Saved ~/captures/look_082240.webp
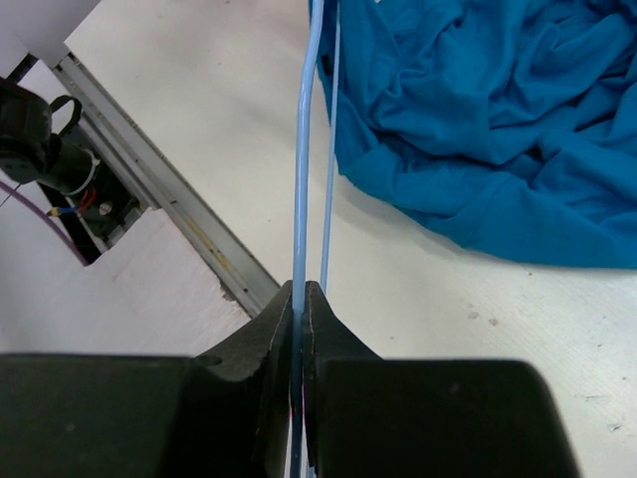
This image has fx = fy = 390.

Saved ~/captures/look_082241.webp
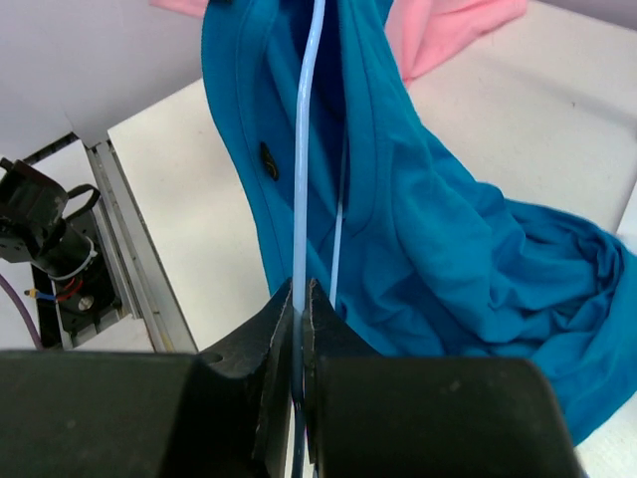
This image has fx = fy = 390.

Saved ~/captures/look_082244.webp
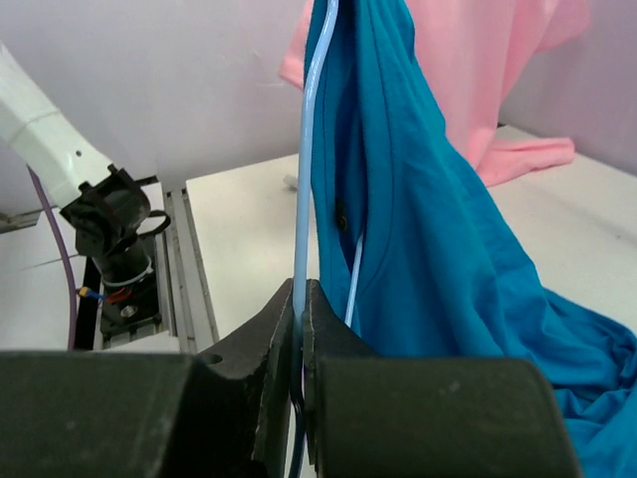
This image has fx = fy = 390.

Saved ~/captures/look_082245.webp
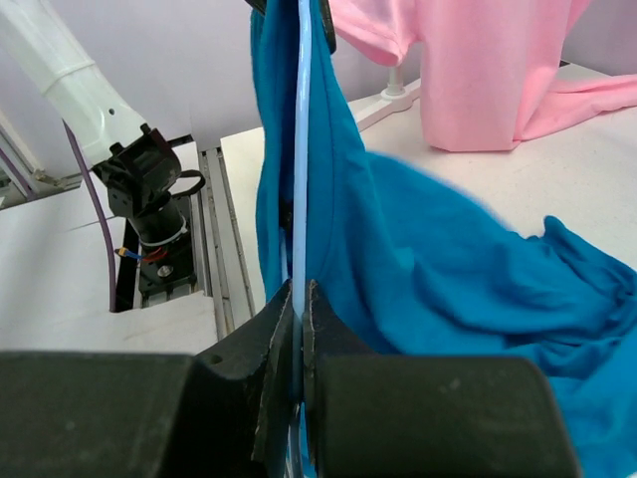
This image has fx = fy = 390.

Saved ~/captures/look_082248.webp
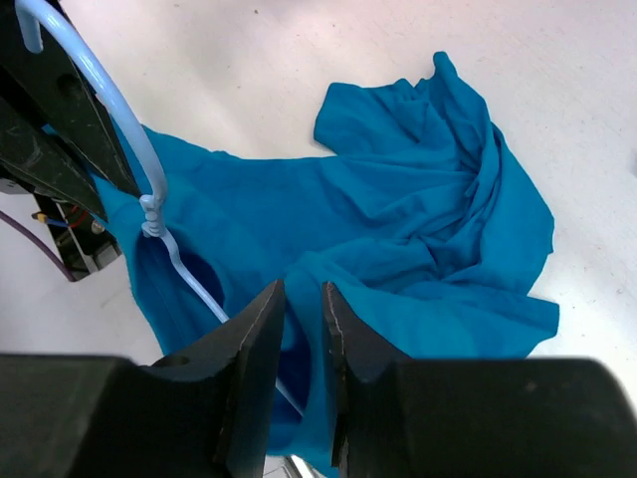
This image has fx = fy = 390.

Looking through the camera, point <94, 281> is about 453 millimeters away.
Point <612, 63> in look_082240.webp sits 282 millimeters from the camera.
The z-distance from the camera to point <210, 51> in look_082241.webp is 138 millimeters.
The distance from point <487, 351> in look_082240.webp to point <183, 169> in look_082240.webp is 380 millimeters.
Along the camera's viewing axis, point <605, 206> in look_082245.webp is 447 millimeters out.
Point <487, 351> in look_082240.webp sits 301 millimeters from the camera.
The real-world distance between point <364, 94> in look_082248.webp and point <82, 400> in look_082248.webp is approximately 418 millimeters.
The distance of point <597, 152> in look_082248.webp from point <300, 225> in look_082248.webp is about 282 millimeters.
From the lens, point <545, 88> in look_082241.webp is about 506 millimeters away.
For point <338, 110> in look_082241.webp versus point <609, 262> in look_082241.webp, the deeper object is point <609, 262> in look_082241.webp.
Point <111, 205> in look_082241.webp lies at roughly 584 millimeters from the camera.
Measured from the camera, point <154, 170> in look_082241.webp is 597 millimeters away.
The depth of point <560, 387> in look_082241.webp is 275 millimeters.
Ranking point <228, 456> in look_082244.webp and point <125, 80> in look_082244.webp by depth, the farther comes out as point <125, 80> in look_082244.webp.
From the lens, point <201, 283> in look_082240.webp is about 409 millimeters away.
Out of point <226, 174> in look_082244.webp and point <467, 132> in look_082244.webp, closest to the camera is point <467, 132> in look_082244.webp.
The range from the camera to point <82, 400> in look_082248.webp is 32 millimeters.
